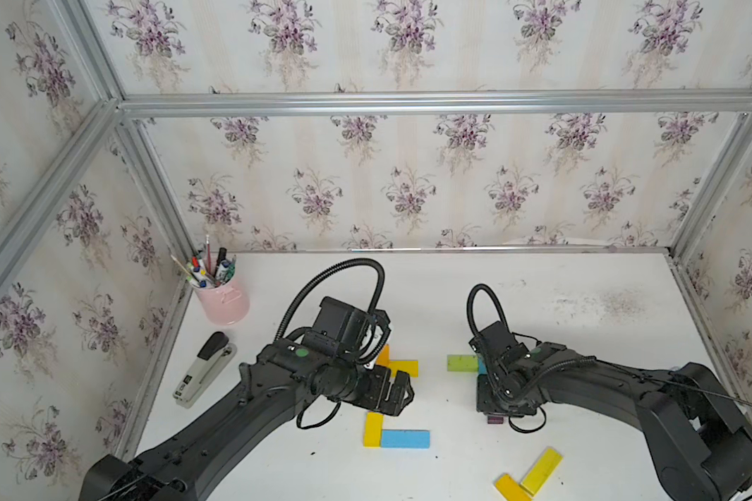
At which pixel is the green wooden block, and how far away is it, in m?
(456, 363), 1.022 m
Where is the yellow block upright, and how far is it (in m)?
(412, 367), 1.039 m
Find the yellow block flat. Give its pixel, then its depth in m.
(372, 422), 0.958 m
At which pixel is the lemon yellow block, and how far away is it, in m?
(540, 475), 0.883 m
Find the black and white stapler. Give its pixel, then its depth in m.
(212, 358), 0.993 m
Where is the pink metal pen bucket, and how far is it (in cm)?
(228, 303), 104.8 cm
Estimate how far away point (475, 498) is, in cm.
86.3
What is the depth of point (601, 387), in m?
0.590
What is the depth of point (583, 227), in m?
1.257
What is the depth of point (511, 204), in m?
1.209
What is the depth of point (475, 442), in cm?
93.2
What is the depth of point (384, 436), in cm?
92.4
